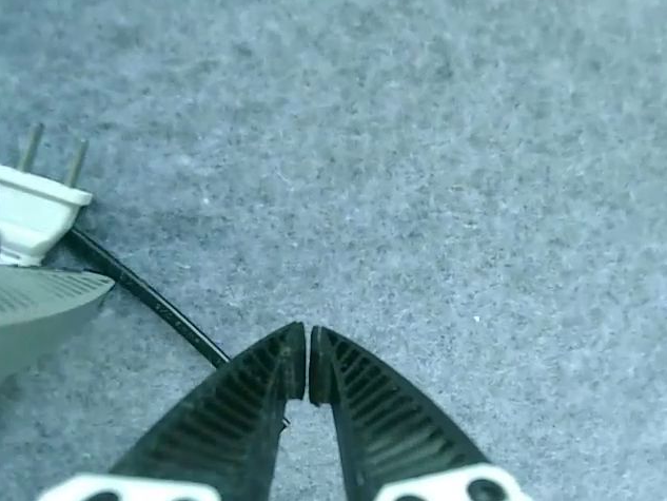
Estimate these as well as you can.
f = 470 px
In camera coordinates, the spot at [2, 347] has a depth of 0.088 m.
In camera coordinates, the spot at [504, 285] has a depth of 0.160 m.
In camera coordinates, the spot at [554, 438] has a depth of 0.169 m.
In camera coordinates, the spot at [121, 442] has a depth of 0.156 m.
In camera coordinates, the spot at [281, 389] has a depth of 0.106 m.
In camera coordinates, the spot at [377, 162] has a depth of 0.151 m.
